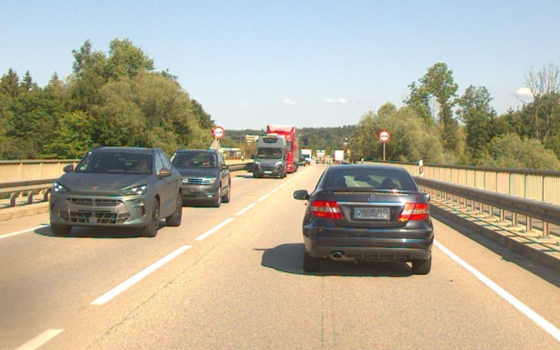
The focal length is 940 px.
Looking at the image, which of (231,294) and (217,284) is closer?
(231,294)

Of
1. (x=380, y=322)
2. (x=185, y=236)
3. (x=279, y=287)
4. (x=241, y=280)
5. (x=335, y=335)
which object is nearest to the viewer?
(x=335, y=335)

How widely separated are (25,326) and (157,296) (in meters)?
2.00

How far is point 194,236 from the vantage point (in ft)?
59.7

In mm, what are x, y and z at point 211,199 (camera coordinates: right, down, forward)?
(-1949, 660, 27221)

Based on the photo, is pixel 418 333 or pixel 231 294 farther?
pixel 231 294

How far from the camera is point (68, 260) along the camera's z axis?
1386cm

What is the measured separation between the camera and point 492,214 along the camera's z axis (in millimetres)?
21331

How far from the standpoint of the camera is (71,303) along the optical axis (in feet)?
32.4

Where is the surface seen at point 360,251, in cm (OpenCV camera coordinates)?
(95, 86, 1106)

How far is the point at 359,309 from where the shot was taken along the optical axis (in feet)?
31.6

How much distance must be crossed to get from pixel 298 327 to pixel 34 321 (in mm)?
2436

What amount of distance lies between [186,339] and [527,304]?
3984mm

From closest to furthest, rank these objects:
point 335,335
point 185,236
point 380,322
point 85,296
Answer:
point 335,335
point 380,322
point 85,296
point 185,236

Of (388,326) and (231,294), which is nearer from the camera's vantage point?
(388,326)

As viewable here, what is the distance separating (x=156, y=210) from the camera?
17.3 meters

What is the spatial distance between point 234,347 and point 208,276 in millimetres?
4533

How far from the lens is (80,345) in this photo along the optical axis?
7.83 metres

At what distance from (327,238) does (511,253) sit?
5786 mm

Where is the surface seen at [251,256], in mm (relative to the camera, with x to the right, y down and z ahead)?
(-442, 1222, 14872)

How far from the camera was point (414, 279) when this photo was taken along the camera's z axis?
12.2 metres

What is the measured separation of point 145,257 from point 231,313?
5.14m

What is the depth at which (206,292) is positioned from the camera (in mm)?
10825
